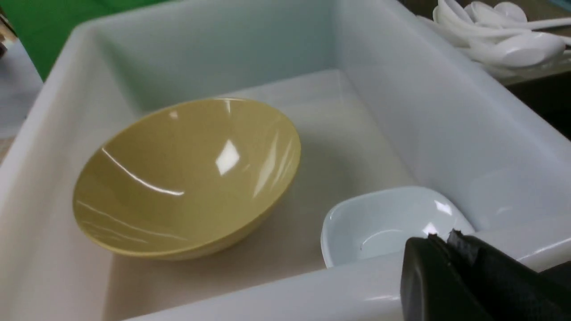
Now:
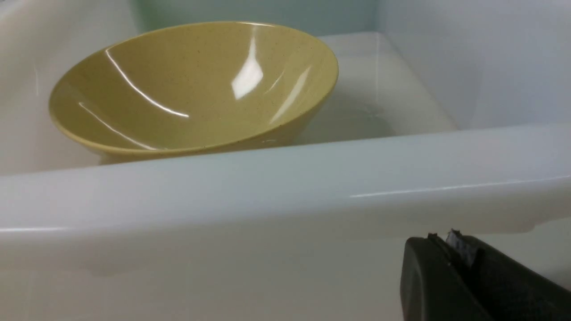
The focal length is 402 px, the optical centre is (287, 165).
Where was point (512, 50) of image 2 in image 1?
[439, 117]
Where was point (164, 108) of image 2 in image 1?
[160, 186]
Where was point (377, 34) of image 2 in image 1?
[337, 72]
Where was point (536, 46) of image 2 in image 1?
[455, 119]
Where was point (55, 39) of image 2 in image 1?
[62, 152]
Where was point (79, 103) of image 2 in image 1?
[95, 209]
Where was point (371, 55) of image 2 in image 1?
[333, 97]
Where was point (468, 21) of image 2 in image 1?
[406, 83]
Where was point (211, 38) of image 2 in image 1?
[191, 118]
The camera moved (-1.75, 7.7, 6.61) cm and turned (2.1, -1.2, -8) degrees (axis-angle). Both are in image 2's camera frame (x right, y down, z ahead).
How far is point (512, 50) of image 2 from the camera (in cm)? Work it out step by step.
Match in image 1: (439, 117)
Lens distortion: small
Corrected for the turn = (439, 117) rotated by (-2.1, 1.2, 8) degrees = (452, 154)
Parallax in y = 154 - 50 = 104 px
Pixels from centre = 154 - 165 = -11 px
Depth = (focal length · move down - pixels from centre · move ahead) / parallax = (402 · 7.7 - (-11) · 6.61) / 104 = (3095.4 - (-72.71)) / 104 = 3168.11 / 104 = 30.5 cm
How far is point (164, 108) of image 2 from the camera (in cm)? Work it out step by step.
Match in image 1: (160, 186)
Lens distortion: small
Corrected for the turn = (160, 186) rotated by (-2.1, 1.2, 8) degrees = (166, 183)
Parallax in y = 183 - 108 = 75 px
Pixels from centre = 183 - 165 = 18 px
Depth = (focal length · move down - pixels from centre · move ahead) / parallax = (402 · 7.7 - 18 · 6.61) / 75 = (3095.4 - 118.98) / 75 = 2976.42 / 75 = 39.7 cm
